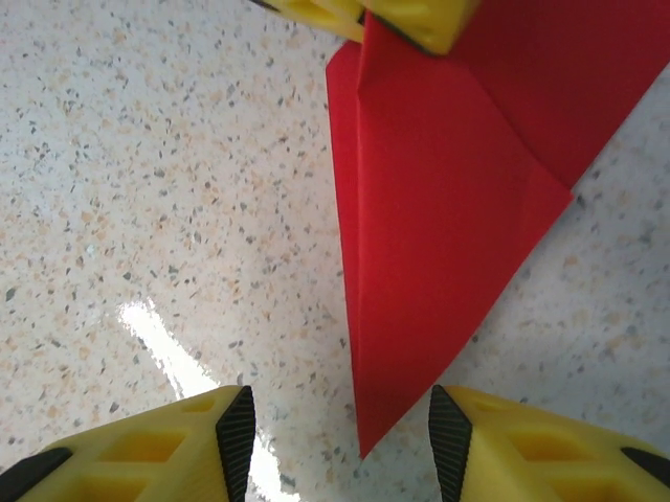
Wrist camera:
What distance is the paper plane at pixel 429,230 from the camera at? roughly 12.2 cm
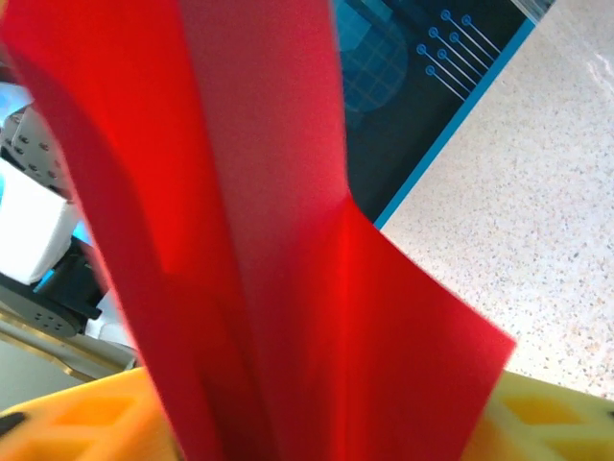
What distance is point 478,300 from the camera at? roughly 42.0 cm
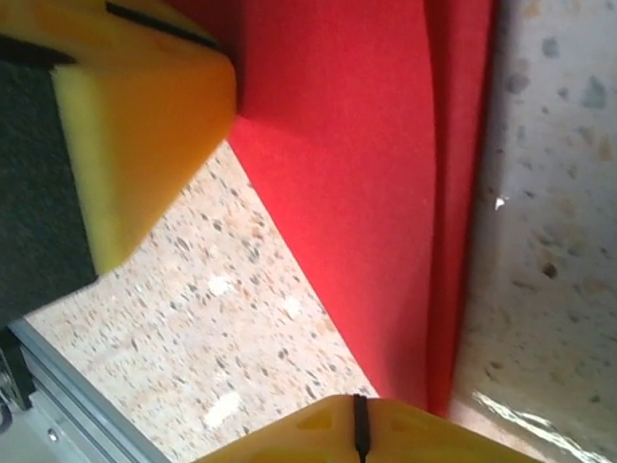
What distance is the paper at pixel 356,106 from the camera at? roughly 8.1 cm
